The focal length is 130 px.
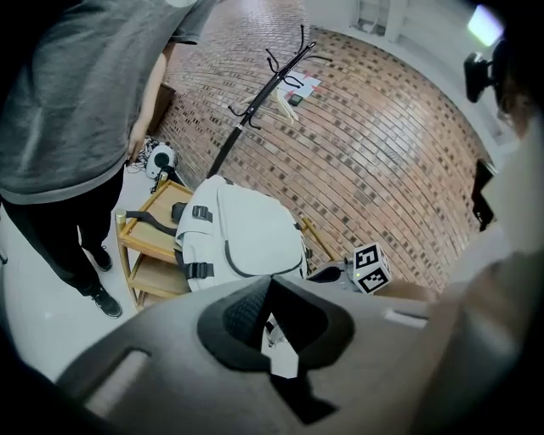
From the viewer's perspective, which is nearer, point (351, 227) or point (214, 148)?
point (351, 227)

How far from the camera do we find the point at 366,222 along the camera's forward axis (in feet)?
2.421

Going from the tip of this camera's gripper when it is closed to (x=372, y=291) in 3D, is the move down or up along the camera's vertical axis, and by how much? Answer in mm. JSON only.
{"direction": "down", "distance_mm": 105}

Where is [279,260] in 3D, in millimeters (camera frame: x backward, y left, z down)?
(-337, -19, 124)

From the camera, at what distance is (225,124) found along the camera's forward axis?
3.391 feet

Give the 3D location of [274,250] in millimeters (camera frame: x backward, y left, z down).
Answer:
(-343, -6, 96)

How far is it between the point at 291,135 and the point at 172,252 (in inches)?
37.89

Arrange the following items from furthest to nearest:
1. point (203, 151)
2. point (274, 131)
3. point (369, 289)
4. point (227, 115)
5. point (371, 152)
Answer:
1. point (203, 151)
2. point (227, 115)
3. point (274, 131)
4. point (371, 152)
5. point (369, 289)

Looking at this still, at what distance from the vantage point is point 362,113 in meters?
0.630

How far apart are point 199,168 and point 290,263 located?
4.460 ft

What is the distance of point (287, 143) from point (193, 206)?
82.9 cm

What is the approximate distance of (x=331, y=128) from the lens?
2.400 ft

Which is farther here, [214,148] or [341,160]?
[214,148]

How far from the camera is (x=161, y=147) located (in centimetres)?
106.3

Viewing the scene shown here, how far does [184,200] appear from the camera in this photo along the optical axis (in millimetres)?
382

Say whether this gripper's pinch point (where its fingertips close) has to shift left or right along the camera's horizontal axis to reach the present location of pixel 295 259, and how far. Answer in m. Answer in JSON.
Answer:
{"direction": "right", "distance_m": 0.063}

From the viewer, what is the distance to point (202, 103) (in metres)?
1.112

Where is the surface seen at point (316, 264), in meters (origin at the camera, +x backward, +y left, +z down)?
(-0.903, -0.335, 0.375)

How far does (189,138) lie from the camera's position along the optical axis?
1244 millimetres

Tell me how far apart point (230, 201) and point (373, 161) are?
890 mm

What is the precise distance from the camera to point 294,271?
1.189ft

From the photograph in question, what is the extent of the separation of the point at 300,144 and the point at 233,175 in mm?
605

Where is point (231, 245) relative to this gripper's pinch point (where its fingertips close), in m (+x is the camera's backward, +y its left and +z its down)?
(-0.169, 0.100, 0.017)

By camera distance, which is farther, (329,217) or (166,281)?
(329,217)

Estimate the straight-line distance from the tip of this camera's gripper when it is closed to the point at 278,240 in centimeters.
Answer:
26.4

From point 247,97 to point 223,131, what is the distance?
15.46 inches

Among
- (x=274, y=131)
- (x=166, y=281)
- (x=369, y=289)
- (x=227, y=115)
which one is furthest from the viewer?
(x=227, y=115)
